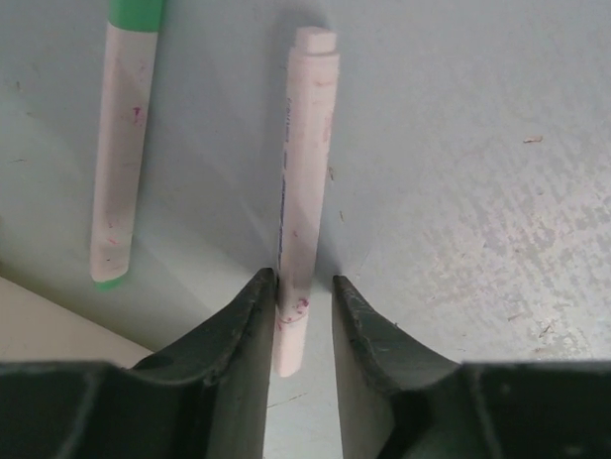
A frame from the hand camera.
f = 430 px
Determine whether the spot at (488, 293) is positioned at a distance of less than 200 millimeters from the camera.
yes

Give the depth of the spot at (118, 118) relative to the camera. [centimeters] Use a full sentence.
The spot at (118, 118) sits 11.9 centimeters from the camera.

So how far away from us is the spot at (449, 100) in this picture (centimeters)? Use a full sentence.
From the lens, the spot at (449, 100) is about 11.4 centimeters away.

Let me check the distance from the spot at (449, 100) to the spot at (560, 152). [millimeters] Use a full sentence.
A straight line from the spot at (449, 100) to the spot at (560, 152) would be 35 millimeters long.

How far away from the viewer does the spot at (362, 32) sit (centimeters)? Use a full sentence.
Seen from the camera, the spot at (362, 32) lies at a depth of 10.8 centimeters.

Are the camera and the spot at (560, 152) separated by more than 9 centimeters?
yes

